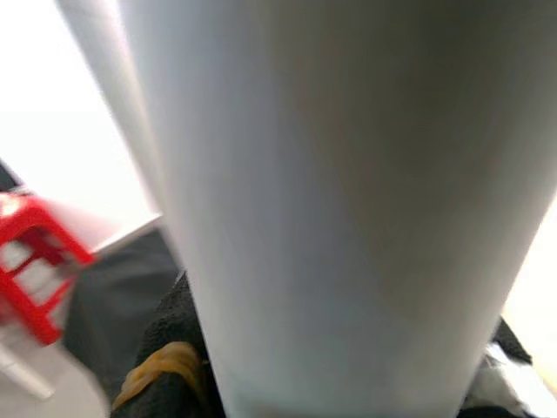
What depth does the camera see the point at (501, 234) at in metres? No need to be exact.
Approximately 0.05 m.
What's the range from the camera to the point at (218, 305) in metres? No need to be exact.
Approximately 0.06 m.
From this vantage point, how far off is the point at (413, 45) in metres? No need to be exact.
Approximately 0.03 m.
Tell me the distance from the camera to the point at (142, 71). [metres] No need to be exact.
Approximately 0.04 m.
Depth of the point at (188, 148) from the viewer in metres? No need to be exact.
Approximately 0.05 m.
Say the depth of the point at (176, 380). [metres] No need to be exact.
Approximately 0.06 m.
